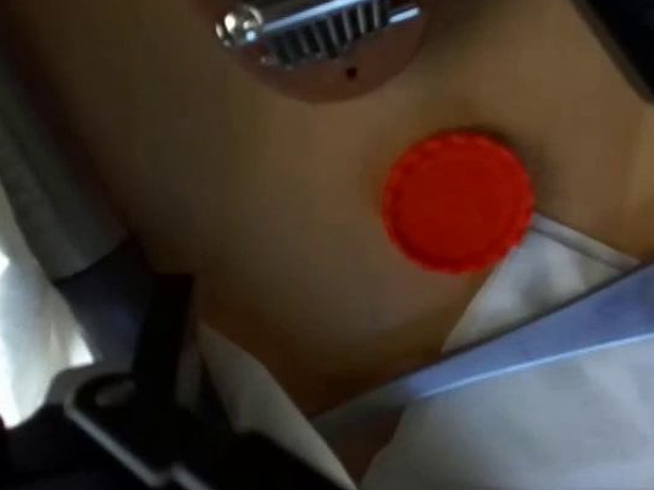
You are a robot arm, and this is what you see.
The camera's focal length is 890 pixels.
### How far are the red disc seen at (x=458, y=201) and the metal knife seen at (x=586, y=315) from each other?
roughly 40 millimeters

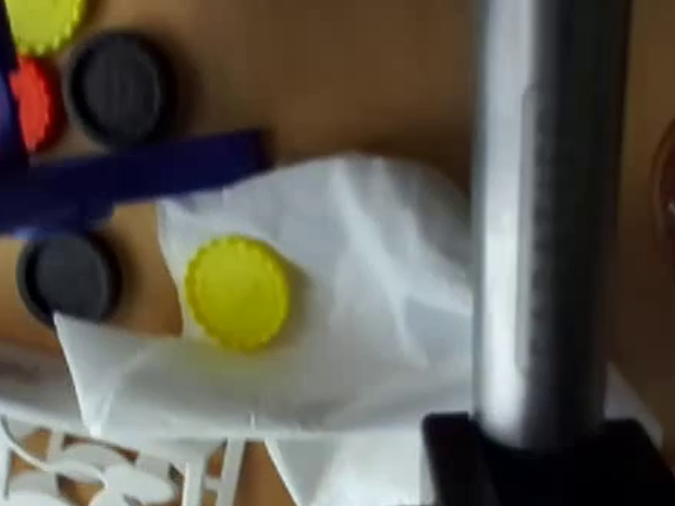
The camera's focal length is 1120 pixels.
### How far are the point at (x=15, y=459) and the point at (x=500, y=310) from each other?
roughly 234 millimeters

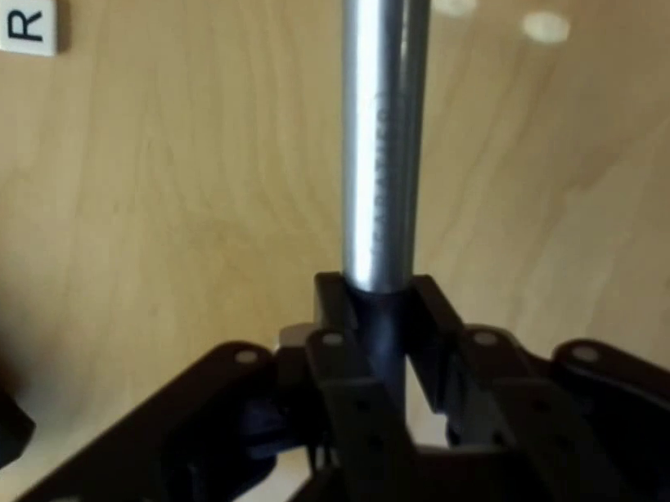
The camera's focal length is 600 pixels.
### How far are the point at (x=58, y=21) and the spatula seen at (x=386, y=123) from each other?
roughly 125 millimeters

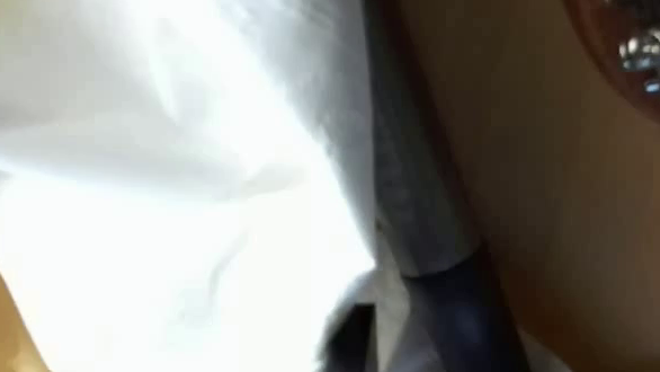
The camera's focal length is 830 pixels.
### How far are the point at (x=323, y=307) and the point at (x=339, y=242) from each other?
roughly 14 millimeters

